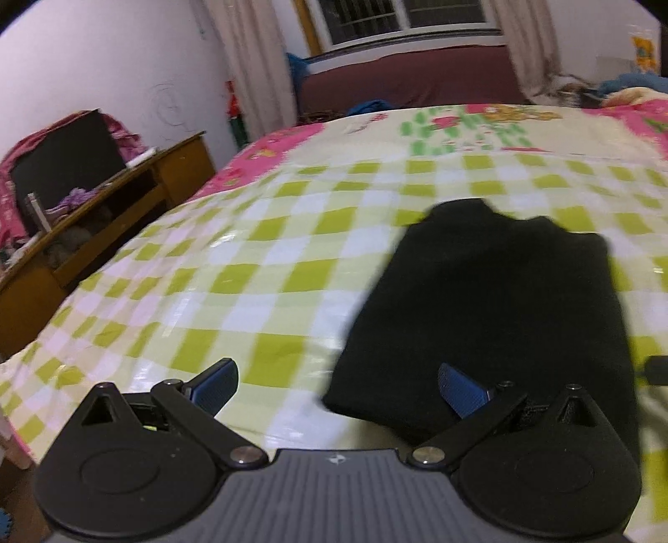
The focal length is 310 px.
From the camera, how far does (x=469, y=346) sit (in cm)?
16.5

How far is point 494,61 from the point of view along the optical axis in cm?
139.6

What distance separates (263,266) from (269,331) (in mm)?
114

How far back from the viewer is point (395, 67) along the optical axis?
166.5 centimetres

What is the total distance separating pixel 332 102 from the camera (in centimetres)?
191.2

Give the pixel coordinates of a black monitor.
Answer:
(67,163)

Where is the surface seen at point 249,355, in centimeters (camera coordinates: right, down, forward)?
(-8.0, 6.2, 28.2)

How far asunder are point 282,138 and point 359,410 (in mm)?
1176

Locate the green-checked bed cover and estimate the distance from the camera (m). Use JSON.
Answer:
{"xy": [251, 267], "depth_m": 0.388}

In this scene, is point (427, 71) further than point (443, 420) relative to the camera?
Yes

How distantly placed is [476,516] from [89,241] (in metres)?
1.274

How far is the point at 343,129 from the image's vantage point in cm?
97.9

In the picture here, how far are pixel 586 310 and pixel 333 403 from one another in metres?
0.178

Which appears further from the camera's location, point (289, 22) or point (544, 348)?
point (289, 22)

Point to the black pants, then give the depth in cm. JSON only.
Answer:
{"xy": [493, 309], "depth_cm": 17.8}

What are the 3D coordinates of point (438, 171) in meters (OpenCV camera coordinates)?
(0.183, -0.209, 0.507)

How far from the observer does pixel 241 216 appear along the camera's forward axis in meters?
0.507

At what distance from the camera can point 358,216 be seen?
40.8cm

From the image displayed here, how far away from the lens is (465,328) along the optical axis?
0.173m

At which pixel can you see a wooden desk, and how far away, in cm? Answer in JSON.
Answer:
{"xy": [125, 201], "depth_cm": 111.0}

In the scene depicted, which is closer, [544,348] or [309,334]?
[544,348]

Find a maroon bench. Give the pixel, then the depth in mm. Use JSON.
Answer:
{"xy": [409, 79], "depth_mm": 1671}
